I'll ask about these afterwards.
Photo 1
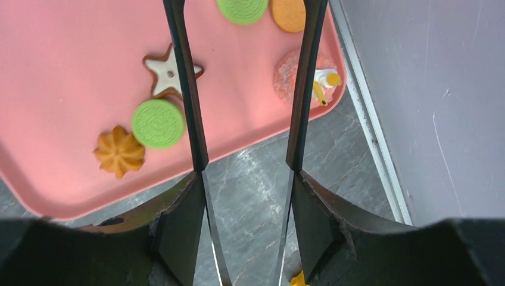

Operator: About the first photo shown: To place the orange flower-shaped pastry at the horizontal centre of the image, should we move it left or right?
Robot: Right.
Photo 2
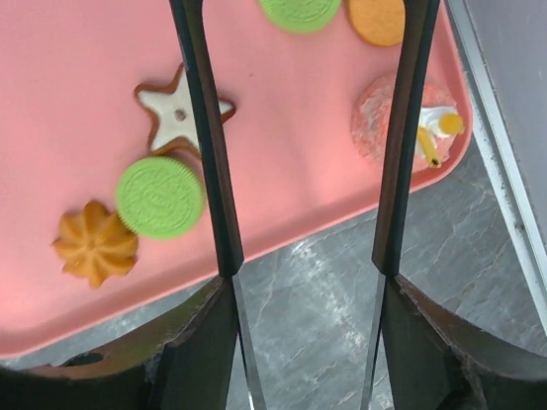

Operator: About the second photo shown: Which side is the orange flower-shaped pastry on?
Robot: Left.
